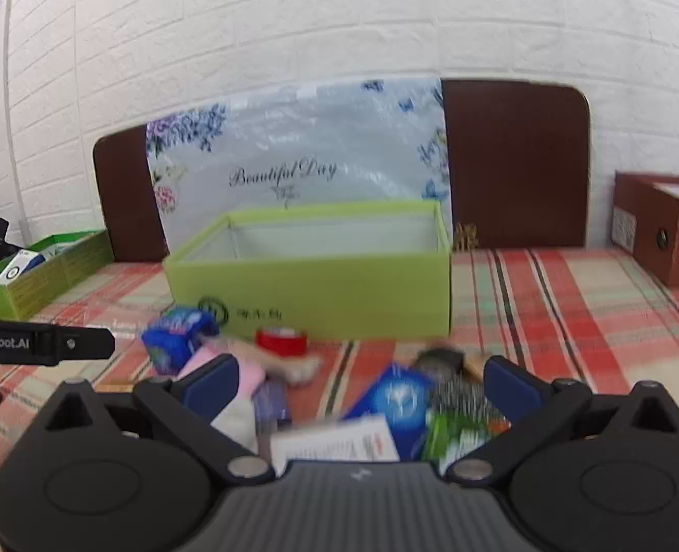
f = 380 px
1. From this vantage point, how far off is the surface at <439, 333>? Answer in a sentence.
From the viewpoint of this photo, the surface at <439, 333> is 0.334 meters away.
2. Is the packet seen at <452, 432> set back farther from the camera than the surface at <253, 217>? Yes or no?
No
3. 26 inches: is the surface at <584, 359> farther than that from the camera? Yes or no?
No
